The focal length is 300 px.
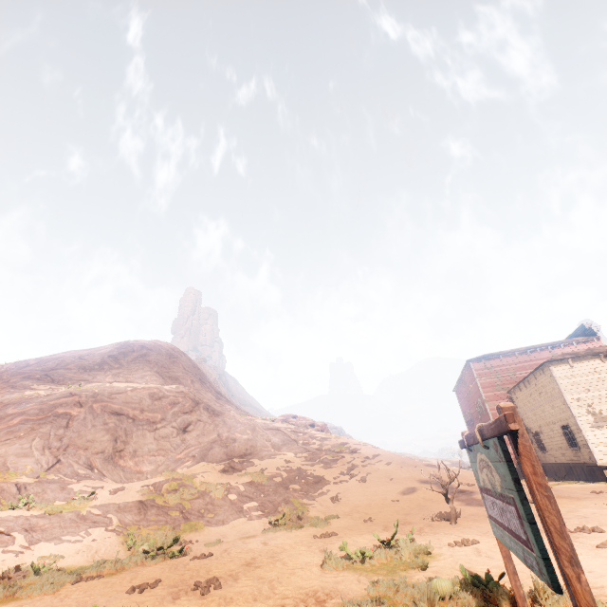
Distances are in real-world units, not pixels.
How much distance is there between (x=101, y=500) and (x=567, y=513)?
1839 cm

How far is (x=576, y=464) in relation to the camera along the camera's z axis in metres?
19.9

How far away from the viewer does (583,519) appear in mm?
9000

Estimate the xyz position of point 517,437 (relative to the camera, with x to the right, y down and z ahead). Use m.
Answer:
(1.82, 1.14, 2.58)

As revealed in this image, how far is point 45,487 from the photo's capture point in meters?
14.7

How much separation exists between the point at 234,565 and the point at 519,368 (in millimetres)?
32897

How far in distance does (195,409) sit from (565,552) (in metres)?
27.5

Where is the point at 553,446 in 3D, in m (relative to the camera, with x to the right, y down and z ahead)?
(18.73, 10.70, 22.75)

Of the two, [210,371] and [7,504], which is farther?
[210,371]

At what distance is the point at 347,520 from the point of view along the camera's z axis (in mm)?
13266

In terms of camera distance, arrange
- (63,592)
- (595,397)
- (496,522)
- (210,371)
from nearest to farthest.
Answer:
(496,522) → (63,592) → (595,397) → (210,371)

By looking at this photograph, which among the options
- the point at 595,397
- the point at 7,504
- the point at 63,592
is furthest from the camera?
the point at 595,397

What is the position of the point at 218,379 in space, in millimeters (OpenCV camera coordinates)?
(-19263, 17326, 68875)

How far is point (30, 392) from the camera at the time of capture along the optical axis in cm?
2648

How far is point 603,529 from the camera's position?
7730 mm

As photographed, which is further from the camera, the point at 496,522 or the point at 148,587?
the point at 148,587

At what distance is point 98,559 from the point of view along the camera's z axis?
402 inches

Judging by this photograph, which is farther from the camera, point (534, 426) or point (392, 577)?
point (534, 426)

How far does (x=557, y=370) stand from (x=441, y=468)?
1008 cm

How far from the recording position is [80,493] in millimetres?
14266

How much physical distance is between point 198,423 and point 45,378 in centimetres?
1905

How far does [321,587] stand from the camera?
5.84m

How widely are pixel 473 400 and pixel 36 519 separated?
38.2 metres
